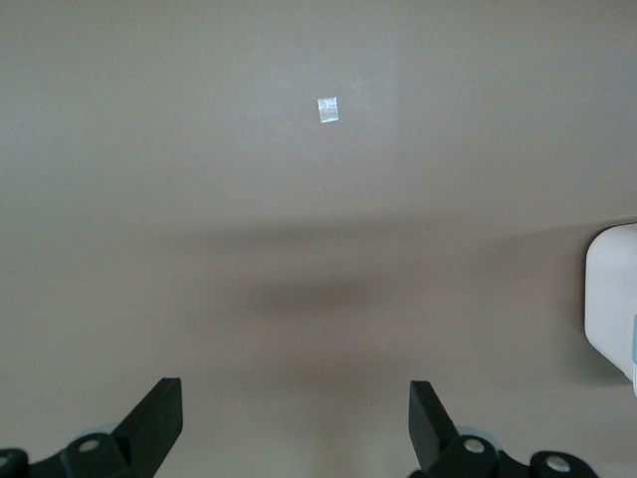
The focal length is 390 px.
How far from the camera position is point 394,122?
1.696ft

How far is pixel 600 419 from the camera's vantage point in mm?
626

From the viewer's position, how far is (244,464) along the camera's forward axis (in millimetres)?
649

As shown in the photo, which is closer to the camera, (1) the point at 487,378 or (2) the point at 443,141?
(2) the point at 443,141

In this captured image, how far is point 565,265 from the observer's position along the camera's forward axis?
1.855 feet

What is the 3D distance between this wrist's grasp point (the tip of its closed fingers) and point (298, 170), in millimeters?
404

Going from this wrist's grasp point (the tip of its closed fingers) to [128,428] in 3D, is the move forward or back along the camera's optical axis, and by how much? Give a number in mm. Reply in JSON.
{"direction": "back", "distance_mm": 48}

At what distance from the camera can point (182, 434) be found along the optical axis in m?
0.64

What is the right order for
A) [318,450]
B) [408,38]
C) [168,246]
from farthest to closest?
[318,450], [168,246], [408,38]

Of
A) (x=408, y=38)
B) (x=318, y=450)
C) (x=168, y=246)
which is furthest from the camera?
(x=318, y=450)

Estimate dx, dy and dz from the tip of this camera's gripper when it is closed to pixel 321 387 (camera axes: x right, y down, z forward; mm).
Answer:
(11, 169, 451)

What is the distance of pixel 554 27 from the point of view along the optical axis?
0.49 metres

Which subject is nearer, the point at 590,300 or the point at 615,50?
the point at 615,50

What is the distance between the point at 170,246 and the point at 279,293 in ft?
0.56

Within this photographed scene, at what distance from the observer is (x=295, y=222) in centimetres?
55.2

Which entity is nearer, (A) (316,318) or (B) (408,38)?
(B) (408,38)

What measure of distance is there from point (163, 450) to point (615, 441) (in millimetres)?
781

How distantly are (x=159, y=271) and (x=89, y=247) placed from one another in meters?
0.11

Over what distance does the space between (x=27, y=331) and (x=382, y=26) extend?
68.1 cm

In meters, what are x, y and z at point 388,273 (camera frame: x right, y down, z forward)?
(0.099, 0.044, 0.571)

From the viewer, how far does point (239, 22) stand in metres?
0.49

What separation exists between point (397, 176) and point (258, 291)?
26.2 cm

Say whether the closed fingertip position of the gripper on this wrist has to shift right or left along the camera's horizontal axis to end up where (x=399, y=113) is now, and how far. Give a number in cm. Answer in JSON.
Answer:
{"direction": "right", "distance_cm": 11.4}

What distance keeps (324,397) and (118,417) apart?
1.119ft

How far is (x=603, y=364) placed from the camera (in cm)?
60.5

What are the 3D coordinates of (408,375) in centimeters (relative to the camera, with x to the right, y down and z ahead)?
(13.8, 21.1, 61.1)

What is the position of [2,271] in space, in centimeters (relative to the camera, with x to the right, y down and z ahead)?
(-47.3, 4.2, 56.7)
